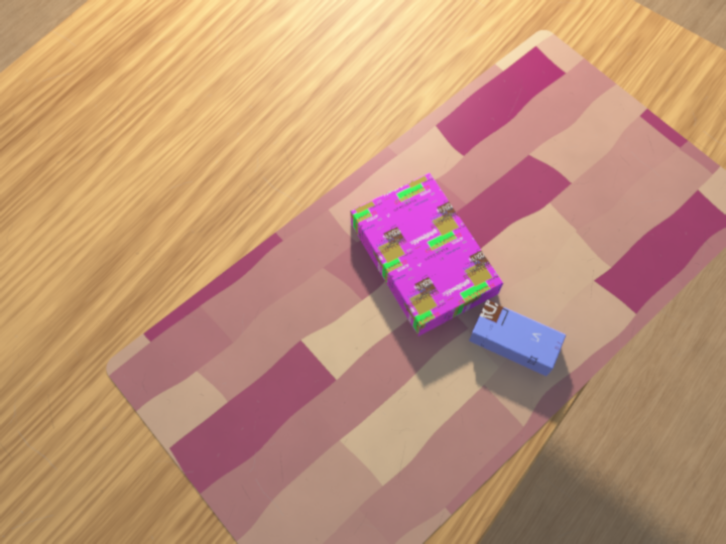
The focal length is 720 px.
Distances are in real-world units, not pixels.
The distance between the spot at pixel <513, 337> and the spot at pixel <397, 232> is 12.9 centimetres.
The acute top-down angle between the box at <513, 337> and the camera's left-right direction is 26 degrees.
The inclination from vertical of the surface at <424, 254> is 90 degrees.
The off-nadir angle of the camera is 23 degrees.
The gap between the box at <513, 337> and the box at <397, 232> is 0.5 centimetres.
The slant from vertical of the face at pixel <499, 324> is 90 degrees.
